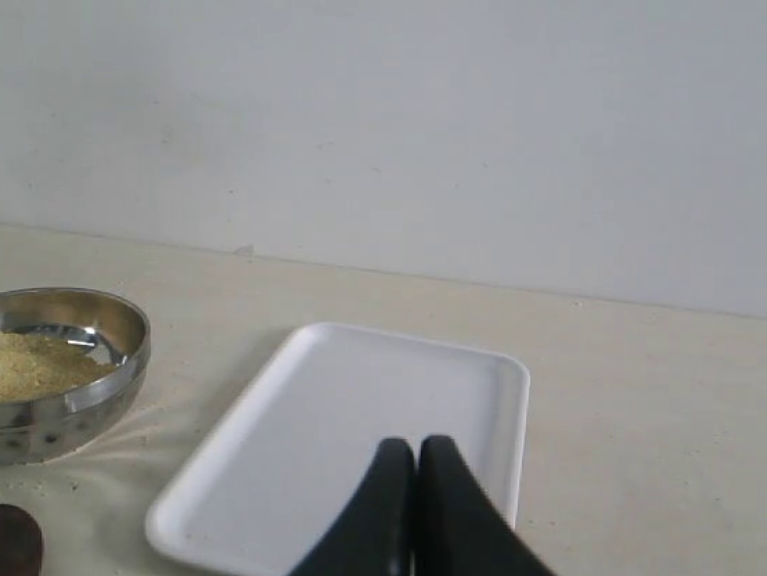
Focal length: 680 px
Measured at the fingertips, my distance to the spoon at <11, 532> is 0.32m.
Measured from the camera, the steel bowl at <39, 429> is 0.37m away.
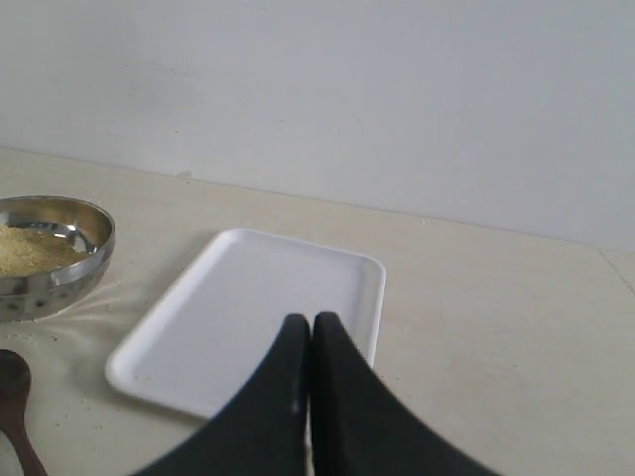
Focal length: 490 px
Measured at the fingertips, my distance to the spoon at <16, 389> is 0.31m.
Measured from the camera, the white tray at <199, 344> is 0.41m away.
